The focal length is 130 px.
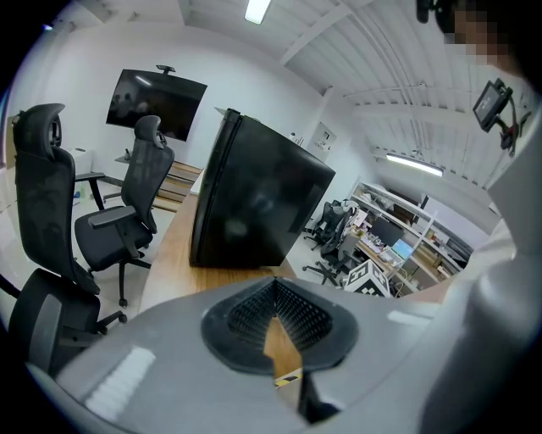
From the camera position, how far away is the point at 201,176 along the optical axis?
3.765 feet

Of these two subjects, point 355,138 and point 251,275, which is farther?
point 355,138

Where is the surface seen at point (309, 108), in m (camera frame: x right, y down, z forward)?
(0.605, -1.770, 1.711)

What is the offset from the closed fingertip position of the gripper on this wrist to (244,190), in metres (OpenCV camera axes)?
(-0.082, -0.118, 0.215)

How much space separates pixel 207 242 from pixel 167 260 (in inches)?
6.98

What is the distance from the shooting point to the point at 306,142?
191.5cm

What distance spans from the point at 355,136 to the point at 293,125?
153.3 cm

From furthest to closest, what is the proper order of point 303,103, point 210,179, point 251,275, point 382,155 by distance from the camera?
1. point 382,155
2. point 303,103
3. point 251,275
4. point 210,179

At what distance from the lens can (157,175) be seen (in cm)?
58.0

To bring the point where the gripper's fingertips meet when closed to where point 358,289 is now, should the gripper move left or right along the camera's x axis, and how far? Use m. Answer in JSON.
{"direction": "right", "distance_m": 0.146}

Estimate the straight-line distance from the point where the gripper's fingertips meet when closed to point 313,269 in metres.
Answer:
1.97

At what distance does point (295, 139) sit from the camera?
1.80 metres

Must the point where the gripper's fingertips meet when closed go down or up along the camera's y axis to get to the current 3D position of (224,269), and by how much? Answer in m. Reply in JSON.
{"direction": "down", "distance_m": 0.157}

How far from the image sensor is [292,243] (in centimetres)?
51.3

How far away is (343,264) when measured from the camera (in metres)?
1.39

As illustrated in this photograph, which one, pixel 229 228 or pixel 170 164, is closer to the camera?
pixel 229 228

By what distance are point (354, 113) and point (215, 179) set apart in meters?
2.96

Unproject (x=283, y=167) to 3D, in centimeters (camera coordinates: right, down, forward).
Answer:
(2.8, -12.8, 33.0)

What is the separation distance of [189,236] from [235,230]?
0.28 meters

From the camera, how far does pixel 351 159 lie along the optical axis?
8.106 ft

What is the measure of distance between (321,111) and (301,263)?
253.9 cm

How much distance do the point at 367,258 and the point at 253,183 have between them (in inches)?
137.18

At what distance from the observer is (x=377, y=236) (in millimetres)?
2083

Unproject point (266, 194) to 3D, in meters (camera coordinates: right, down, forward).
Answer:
(-0.018, -0.057, 0.354)

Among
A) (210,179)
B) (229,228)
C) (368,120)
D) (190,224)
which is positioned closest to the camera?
(210,179)

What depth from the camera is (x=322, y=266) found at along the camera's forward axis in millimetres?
1934

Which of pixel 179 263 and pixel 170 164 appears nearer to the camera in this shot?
pixel 179 263
